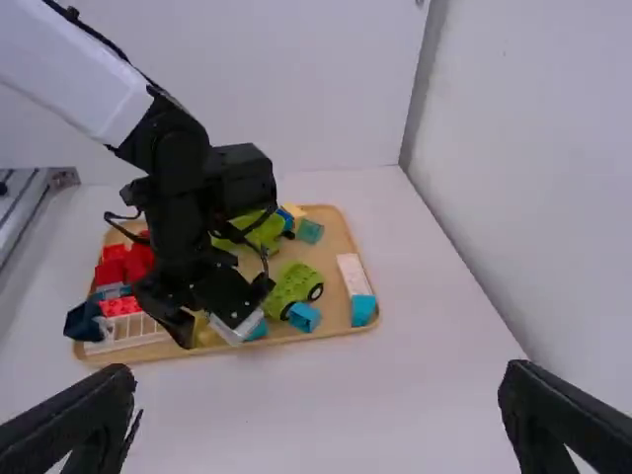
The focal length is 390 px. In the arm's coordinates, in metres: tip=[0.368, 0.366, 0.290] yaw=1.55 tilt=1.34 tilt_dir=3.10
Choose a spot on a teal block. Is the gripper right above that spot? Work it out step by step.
Teal block: pixel (362, 303)
Where the gripper would land: below the image
Offset right in the image ≈ 0.072 m
Offset up in the image ≈ 0.280 m
Image right, in the arm's axes = (cos(yaw), sin(yaw)) = (cos(1.55), sin(1.55)) = (0.021, 1.000)
Image up, in the arm's axes = (-sin(yaw), cos(yaw)) = (-1.000, 0.021)
Move = offset right × image right + offset up × image up = 0.072 × (0.021, 1.000) + 0.280 × (-1.000, 0.021) = (-0.278, 0.078) m
New position = tip + move = (0.368, 0.366) + (-0.278, 0.078) = (0.090, 0.444) m
Length of the move = √((-0.278)² + 0.078²) = 0.289 m
Lined up (within 0.02 m)? 0.289 ≥ 0.02, so no
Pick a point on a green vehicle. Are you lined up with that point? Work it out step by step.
Green vehicle: pixel (299, 283)
Where the gripper would land: below the image
Offset right in the image ≈ -0.009 m
Offset up in the image ≈ 0.315 m
Image right, in the arm's axes = (cos(yaw), sin(yaw)) = (cos(1.55), sin(1.55)) = (0.021, 1.000)
Image up, in the arm's axes = (-sin(yaw), cos(yaw)) = (-1.000, 0.021)
Move = offset right × image right + offset up × image up = -0.009 × (0.021, 1.000) + 0.315 × (-1.000, 0.021) = (-0.315, -0.002) m
New position = tip + move = (0.368, 0.366) + (-0.315, -0.002) = (0.053, 0.364) m
Length of the move = √((-0.315)² + (-0.002)²) = 0.315 m
Lined up (within 0.02 m)? 0.315 ≥ 0.02, so no
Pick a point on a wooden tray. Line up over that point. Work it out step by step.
Wooden tray: pixel (334, 303)
Where the gripper would land: below the image
Offset right in the image ≈ 0.040 m
Offset up in the image ≈ 0.305 m
Image right, in the arm's axes = (cos(yaw), sin(yaw)) = (cos(1.55), sin(1.55)) = (0.021, 1.000)
Image up, in the arm's axes = (-sin(yaw), cos(yaw)) = (-1.000, 0.021)
Move = offset right × image right + offset up × image up = 0.040 × (0.021, 1.000) + 0.305 × (-1.000, 0.021) = (-0.304, 0.046) m
New position = tip + move = (0.368, 0.366) + (-0.304, 0.046) = (0.064, 0.412) m
Length of the move = √((-0.304)² + 0.046²) = 0.307 m
Already lined up (within 0.02 m)? 0.307 ≥ 0.02, so no
